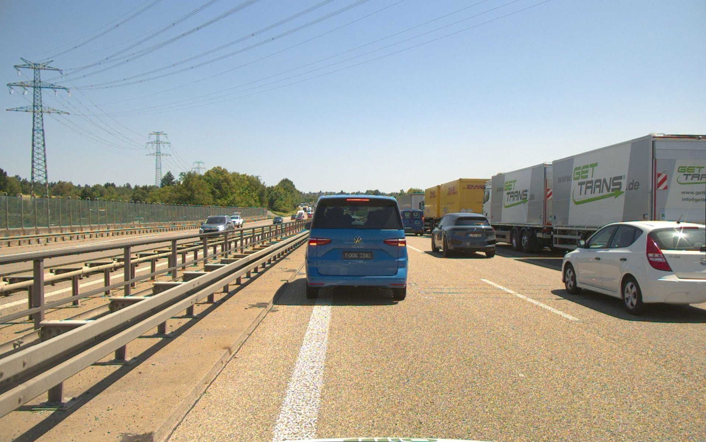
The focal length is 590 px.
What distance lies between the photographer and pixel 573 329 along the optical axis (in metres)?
8.29

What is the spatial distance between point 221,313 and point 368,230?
293 centimetres

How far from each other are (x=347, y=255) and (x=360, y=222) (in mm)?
602

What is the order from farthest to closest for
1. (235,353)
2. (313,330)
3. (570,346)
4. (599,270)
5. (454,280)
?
(454,280) > (599,270) > (313,330) > (570,346) > (235,353)

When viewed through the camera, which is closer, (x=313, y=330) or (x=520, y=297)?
(x=313, y=330)

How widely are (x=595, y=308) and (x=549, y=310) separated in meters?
0.91

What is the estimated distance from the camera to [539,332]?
26.6 ft

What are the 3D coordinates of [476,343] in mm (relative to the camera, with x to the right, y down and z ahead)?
(1461, 1479, 7346)

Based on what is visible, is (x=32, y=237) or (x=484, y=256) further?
(x=32, y=237)

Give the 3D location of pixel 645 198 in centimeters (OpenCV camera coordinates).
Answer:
(780, -50, 1617)

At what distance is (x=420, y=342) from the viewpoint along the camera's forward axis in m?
7.30

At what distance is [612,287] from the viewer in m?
10.6

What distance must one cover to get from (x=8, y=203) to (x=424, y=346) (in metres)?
43.5

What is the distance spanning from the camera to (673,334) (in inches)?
314

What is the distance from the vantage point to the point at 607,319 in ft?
29.8

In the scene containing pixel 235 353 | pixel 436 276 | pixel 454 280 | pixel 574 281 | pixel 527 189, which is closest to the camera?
pixel 235 353

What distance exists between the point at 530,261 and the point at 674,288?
12.5 m

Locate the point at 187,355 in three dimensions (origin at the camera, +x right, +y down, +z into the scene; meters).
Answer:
(-1.82, 1.39, 6.30)

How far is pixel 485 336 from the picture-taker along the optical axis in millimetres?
7756

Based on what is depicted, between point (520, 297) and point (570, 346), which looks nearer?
point (570, 346)

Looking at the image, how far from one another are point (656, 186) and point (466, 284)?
19.6 ft

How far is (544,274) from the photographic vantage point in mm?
16417

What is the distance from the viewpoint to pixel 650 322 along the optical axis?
895 centimetres
